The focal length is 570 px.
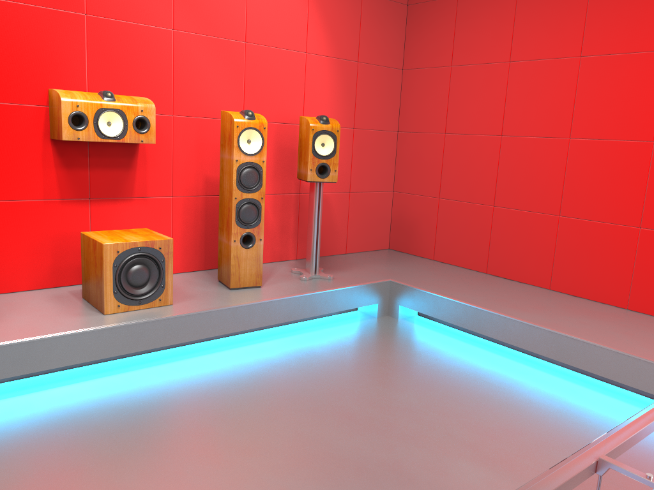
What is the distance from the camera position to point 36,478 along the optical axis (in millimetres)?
1885

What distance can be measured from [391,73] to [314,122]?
52.8 inches

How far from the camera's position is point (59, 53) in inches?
118

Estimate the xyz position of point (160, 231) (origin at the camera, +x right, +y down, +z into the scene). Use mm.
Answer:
(-1042, -82, 3546)

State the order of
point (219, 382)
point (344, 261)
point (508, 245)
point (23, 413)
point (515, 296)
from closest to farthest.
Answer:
point (23, 413) < point (219, 382) < point (515, 296) < point (508, 245) < point (344, 261)

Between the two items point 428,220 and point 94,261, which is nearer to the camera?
point 94,261

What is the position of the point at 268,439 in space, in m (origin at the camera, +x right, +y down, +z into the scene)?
(-0.23, 0.76, 2.21)

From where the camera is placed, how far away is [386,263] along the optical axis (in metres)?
4.34

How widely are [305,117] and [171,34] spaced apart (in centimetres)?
93

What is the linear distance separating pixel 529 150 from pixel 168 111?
7.76 feet

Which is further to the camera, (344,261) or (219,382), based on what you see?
(344,261)

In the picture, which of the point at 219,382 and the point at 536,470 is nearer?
the point at 536,470

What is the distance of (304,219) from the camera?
14.0 feet

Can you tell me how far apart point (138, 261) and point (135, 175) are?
0.75m

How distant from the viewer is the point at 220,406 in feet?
8.06

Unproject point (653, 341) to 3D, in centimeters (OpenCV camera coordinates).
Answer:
(165, 49, 287)

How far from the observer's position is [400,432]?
232cm

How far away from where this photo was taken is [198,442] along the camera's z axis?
2.16 metres

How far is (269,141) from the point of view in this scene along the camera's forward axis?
3942 millimetres

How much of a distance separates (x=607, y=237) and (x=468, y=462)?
2.00 meters

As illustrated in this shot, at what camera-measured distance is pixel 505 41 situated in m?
3.91

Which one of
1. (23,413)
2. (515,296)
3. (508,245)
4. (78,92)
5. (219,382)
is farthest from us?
(508,245)

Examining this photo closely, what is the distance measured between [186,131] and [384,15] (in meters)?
1.92
